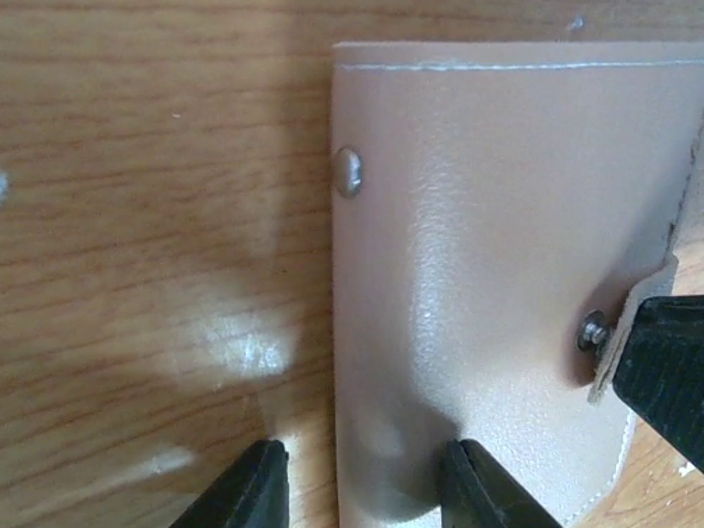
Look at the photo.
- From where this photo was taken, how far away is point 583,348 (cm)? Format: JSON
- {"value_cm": 11.3}
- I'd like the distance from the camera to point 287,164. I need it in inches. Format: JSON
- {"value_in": 3.2}
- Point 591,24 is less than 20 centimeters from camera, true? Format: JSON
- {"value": true}
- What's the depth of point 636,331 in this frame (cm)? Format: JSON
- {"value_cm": 9.8}
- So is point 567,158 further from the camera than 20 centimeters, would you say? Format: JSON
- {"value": false}
